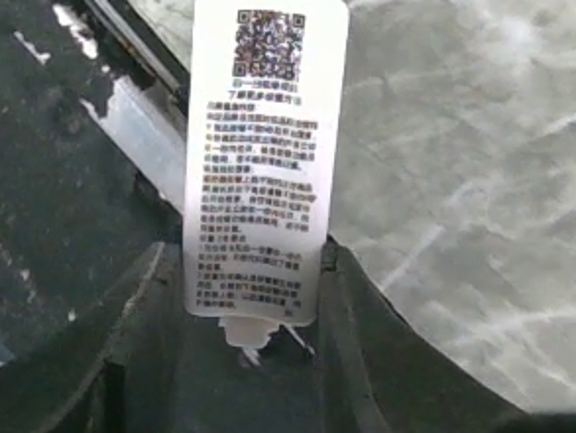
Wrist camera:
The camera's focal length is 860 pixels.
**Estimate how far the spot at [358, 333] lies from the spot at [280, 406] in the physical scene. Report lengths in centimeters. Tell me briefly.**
About 9.0cm, straight-line.

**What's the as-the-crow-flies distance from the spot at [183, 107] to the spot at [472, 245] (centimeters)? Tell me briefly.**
6.2cm

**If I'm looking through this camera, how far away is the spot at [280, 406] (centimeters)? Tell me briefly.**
18.6cm.

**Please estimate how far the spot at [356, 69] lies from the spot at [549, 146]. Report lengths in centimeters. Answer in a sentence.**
They're about 3.9cm apart.

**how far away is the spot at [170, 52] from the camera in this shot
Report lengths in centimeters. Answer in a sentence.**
It's about 15.2cm away.

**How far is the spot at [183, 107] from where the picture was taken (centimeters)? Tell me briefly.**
Roughly 15.8cm.

